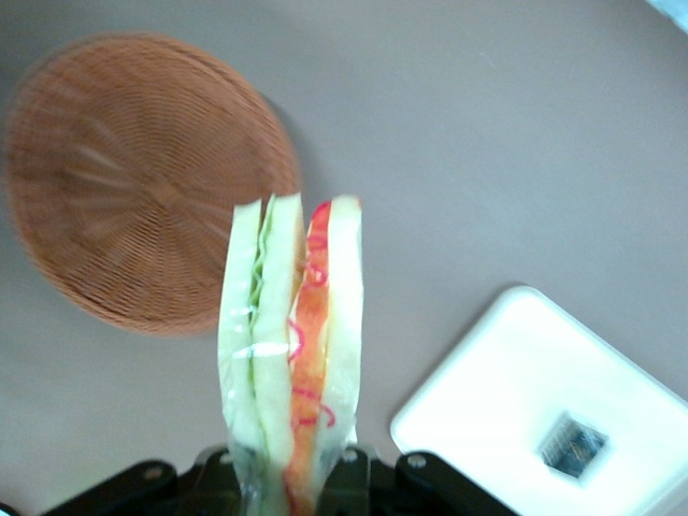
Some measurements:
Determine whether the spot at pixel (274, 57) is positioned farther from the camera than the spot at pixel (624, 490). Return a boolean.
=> False
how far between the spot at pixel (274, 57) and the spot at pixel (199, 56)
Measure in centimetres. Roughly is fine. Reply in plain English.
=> My estimate is 8 centimeters.
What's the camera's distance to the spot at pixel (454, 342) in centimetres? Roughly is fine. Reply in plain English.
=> The spot at pixel (454, 342) sits about 50 centimeters away.
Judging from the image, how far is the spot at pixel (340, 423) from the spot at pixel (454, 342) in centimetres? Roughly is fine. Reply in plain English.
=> Roughly 41 centimeters.
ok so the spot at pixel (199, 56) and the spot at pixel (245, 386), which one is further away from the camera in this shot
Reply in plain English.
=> It's the spot at pixel (199, 56).
